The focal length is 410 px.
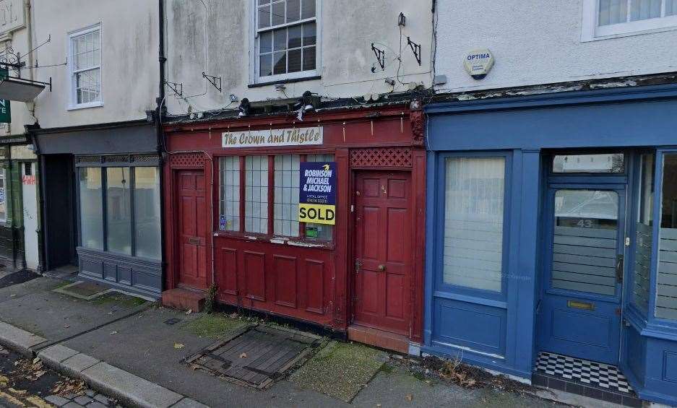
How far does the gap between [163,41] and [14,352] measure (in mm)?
5866

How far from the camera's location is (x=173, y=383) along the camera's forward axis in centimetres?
507

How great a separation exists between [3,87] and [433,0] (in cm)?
964

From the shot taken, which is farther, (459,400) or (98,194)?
(98,194)

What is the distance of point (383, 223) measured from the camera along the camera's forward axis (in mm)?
5902

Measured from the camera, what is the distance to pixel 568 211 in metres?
5.23

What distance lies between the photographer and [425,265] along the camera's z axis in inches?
215

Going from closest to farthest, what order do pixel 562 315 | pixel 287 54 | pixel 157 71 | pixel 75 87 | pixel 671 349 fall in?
pixel 671 349 < pixel 562 315 < pixel 287 54 < pixel 157 71 < pixel 75 87

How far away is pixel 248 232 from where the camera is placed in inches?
281

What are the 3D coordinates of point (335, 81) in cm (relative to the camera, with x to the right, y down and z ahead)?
(-4, -181, 600)

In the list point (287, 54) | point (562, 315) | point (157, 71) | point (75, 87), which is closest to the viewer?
point (562, 315)

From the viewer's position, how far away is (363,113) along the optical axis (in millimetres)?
5699

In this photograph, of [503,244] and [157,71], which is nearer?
[503,244]

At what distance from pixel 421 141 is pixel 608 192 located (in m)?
2.35

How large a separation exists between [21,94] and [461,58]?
399 inches

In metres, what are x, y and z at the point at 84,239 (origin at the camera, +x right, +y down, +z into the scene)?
(-6.03, 0.84, 9.70)

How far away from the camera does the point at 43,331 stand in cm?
672

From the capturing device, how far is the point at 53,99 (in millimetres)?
9789

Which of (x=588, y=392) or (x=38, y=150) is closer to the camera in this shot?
(x=588, y=392)

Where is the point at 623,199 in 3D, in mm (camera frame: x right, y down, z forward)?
(3419, -52, 4898)

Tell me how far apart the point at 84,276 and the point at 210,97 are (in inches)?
220

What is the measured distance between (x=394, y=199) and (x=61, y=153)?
8477mm

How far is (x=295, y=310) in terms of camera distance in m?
6.64
